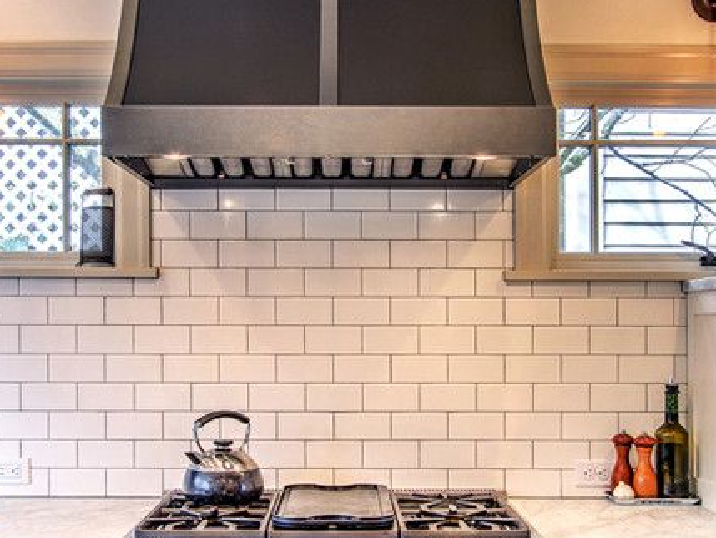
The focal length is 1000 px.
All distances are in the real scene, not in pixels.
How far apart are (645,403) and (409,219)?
875 millimetres

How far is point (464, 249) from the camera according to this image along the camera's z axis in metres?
2.94

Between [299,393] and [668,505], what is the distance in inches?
42.5

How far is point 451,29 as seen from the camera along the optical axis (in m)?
2.50

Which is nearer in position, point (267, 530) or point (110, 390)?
point (267, 530)

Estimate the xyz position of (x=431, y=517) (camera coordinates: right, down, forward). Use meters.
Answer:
(0.18, 0.62, 2.49)

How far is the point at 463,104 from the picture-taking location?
242 cm

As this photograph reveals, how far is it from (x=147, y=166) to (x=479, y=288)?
1020mm

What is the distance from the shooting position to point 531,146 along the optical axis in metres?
2.31

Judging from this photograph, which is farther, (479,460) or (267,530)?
(479,460)

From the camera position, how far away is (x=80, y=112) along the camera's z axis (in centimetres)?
300

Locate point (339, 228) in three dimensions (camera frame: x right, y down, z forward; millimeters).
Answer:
(-56, -118, 2928)

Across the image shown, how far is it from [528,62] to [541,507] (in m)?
1.21

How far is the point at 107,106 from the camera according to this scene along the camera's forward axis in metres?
2.27

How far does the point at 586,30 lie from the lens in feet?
9.74

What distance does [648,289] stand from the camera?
116 inches

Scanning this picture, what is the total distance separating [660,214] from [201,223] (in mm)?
1388

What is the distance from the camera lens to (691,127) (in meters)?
3.08

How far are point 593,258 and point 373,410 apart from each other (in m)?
0.81

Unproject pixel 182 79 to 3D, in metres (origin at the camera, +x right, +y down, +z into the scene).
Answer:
(-0.42, -0.46, 2.41)
